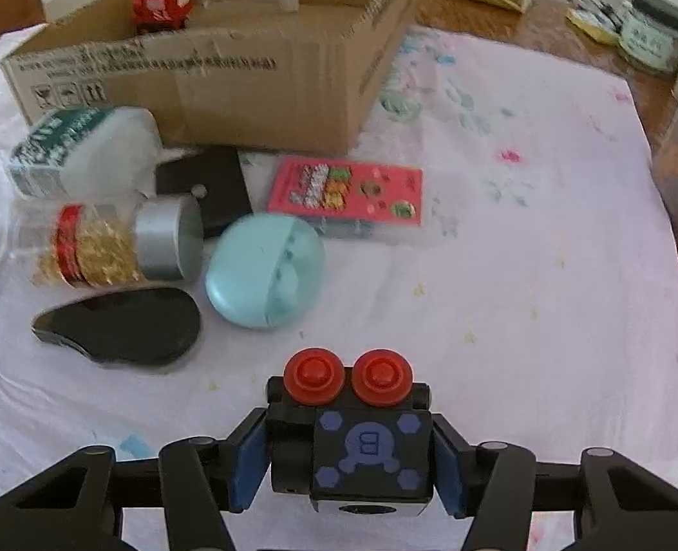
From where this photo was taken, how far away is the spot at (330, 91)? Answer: 0.229 metres
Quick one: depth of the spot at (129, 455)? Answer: 0.167 metres
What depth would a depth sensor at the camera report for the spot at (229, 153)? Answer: 0.268 metres
